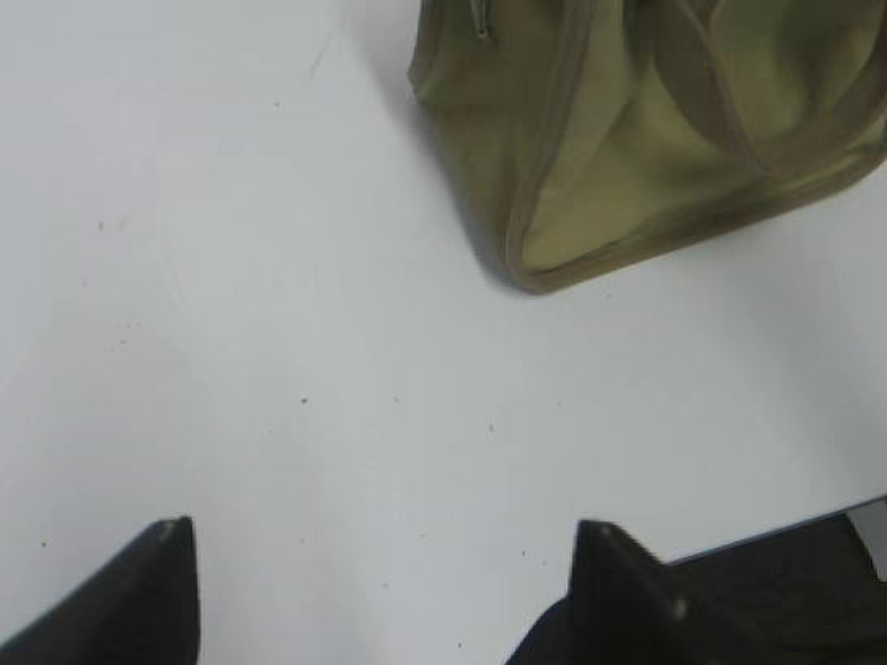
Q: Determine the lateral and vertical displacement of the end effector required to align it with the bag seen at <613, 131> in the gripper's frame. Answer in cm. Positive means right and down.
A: (10.0, -4.3)
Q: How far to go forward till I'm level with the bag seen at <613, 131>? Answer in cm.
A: 25.0
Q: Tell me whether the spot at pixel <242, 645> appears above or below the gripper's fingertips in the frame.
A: below
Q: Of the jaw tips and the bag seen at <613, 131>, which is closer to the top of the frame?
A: the bag seen at <613, 131>
